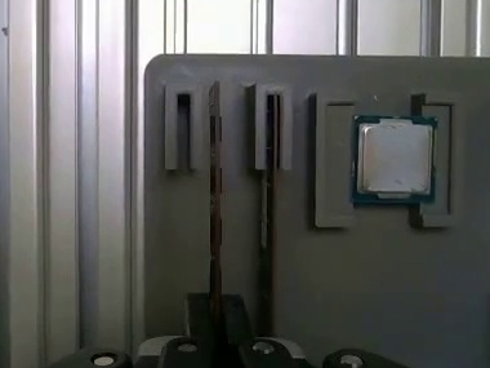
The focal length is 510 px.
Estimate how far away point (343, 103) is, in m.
0.22
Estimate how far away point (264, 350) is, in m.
0.12
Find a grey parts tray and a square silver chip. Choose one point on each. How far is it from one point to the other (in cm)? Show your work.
Grey parts tray: pixel (399, 282), depth ≈ 22.9 cm
Square silver chip: pixel (396, 150), depth ≈ 21.5 cm
Offset in the image plane ≈ 6.0 cm
Depth offset = 22.9 − 21.5 = 1.4 cm
Total distance = √(offset in the image plane² + depth offset²) = √(6.0² + 1.4²) = 6.2 cm
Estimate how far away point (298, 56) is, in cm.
22.5
